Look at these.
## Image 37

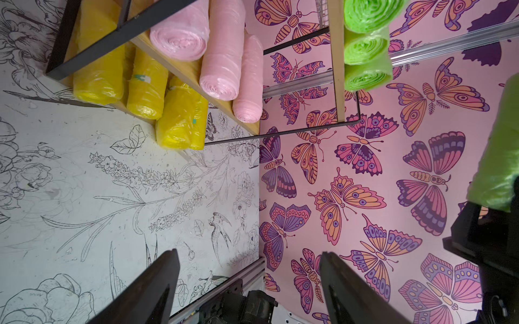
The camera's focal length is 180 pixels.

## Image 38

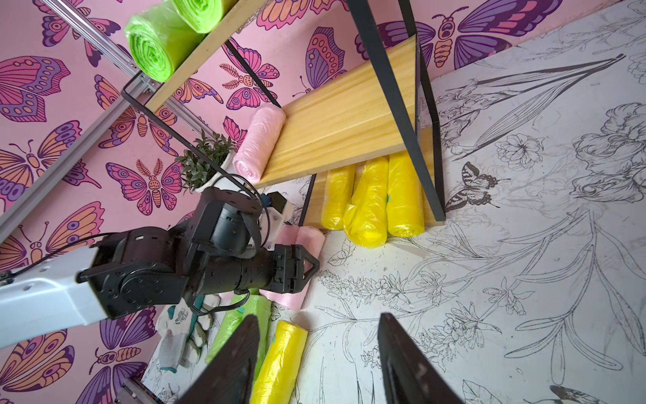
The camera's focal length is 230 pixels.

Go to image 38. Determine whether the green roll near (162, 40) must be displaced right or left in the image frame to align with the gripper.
right
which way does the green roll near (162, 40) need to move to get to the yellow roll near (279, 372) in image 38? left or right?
right
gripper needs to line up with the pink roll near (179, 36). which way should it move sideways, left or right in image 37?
left
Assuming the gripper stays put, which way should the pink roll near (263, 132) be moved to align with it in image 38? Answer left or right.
right
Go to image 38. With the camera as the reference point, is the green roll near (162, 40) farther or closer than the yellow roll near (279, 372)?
closer
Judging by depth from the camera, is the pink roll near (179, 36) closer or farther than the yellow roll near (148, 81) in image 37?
closer
